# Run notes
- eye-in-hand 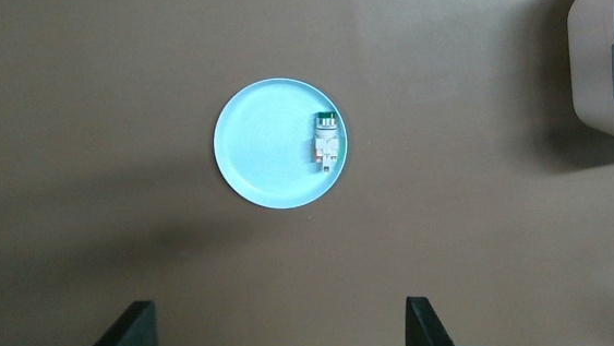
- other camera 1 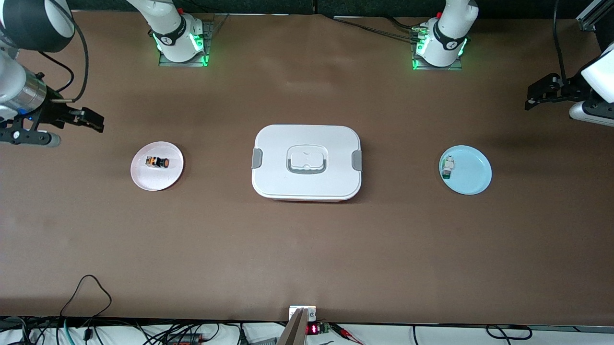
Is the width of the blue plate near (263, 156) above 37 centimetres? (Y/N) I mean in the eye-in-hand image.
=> N
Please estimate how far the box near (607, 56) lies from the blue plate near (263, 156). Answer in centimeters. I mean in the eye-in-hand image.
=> 43.8 centimetres or so.
